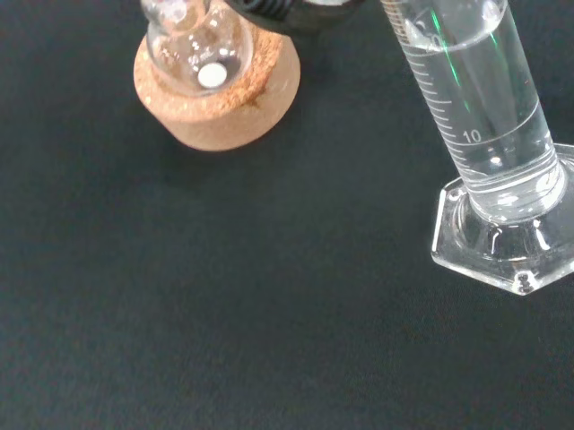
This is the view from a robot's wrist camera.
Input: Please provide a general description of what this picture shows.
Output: The picture shows a dark surface holding a clear graduated cylinder containing clear liquid and a round glass vessel resting on a cork ring, with part of a black object visible at the top edge.
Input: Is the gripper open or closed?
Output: It cannot be determined from this photo whether the gripper is open or closed.
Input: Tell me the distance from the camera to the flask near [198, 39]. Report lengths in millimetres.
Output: 244 mm
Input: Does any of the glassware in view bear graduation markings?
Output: Yes, there are graduation markings on the glassware at the right.
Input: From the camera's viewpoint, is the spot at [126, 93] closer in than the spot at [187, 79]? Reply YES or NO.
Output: NO
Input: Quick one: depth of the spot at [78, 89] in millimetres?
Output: 329 mm
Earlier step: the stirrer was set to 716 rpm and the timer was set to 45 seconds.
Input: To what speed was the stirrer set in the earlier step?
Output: The stirrer was set to 716 rpm.
